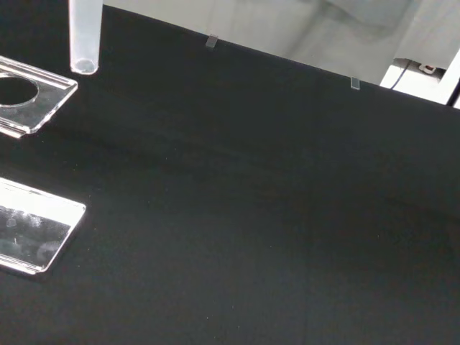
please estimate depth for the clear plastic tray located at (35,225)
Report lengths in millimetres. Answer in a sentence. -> The distance from the camera to the clear plastic tray located at (35,225) is 485 millimeters.
